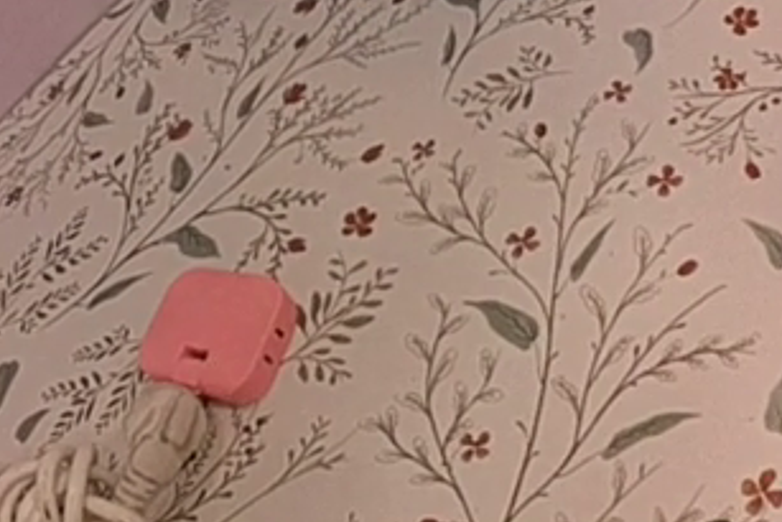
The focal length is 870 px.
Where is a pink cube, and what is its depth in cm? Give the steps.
Location: (220, 329)
Endpoints: (199, 392), (241, 274)
Apparent size = sqrt((241 - 199)^2 + (392 - 274)^2) = 125 px
Real size ≈ 5.5 cm
Distance from the camera = focal length * real size / apparent size = 870 * 5.5 / 125 = 38.3 cm
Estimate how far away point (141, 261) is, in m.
0.437
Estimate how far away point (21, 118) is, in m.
0.590
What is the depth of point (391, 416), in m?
0.318
